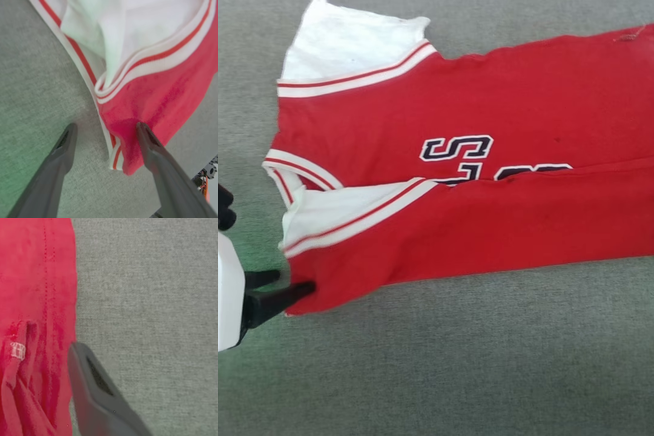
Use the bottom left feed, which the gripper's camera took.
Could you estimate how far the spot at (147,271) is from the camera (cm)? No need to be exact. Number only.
21
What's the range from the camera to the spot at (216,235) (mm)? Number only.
237
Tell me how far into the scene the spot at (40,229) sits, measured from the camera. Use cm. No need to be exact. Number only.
20
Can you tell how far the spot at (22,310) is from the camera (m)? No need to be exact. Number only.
0.17
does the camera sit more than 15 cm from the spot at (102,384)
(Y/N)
N.
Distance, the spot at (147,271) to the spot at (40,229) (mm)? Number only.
71
